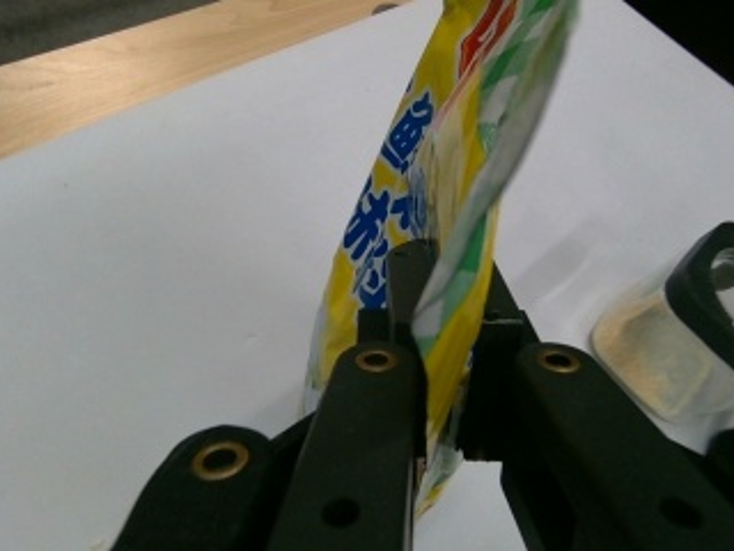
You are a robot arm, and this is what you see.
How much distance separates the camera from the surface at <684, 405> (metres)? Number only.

0.261

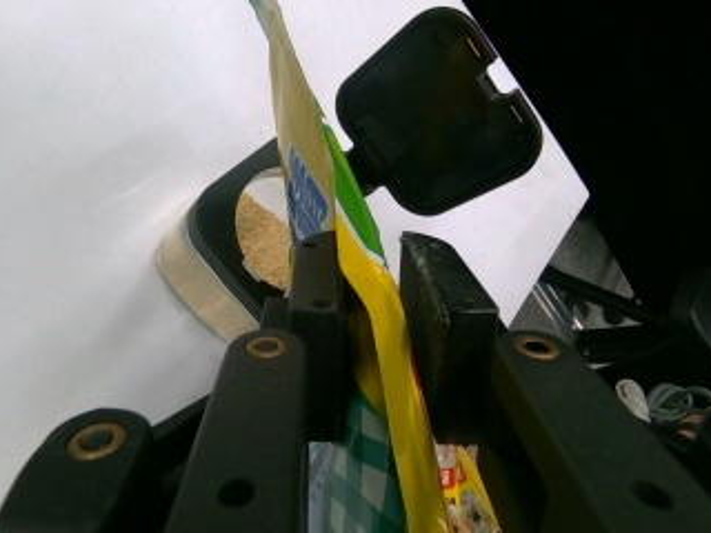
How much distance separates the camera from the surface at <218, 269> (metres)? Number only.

0.193

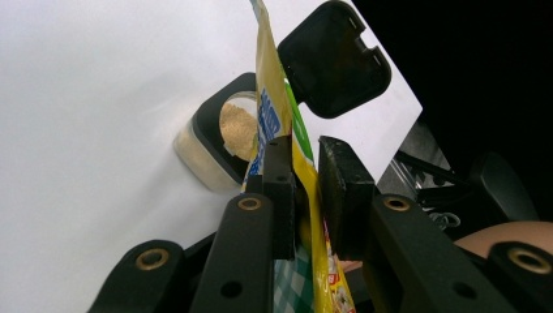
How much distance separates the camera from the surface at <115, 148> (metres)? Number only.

0.238

